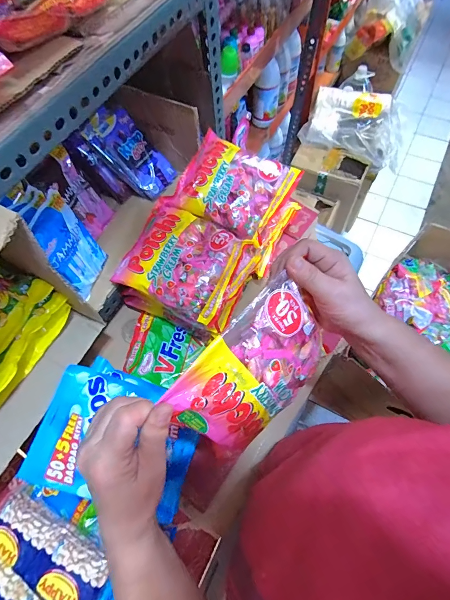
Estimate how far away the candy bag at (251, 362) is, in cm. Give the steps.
Opposite edges: (300, 292), (172, 423)
Actual size ≈ 17.8 cm
Apparent size = √((300 - 172)² + (423 - 292)²) = 183 px
Focal length ≈ 320 px
Distance = focal length × actual size / apparent size = 320 × 17.8 / 183 = 31.1 cm
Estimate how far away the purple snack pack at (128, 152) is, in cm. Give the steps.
Opposite edges: (94, 113), (164, 190)
Actual size ≈ 18.6 cm
Apparent size = √((164 - 94)² + (190 - 113)²) = 104 px
Distance = focal length × actual size / apparent size = 320 × 18.6 / 104 = 57.2 cm
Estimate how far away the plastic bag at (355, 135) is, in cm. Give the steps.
Opposite edges: (298, 132), (400, 132)
Actual size ≈ 41.5 cm
Apparent size = 400 - 298 = 102 px
Distance = focal length × actual size / apparent size = 320 × 41.5 / 102 = 130.2 cm
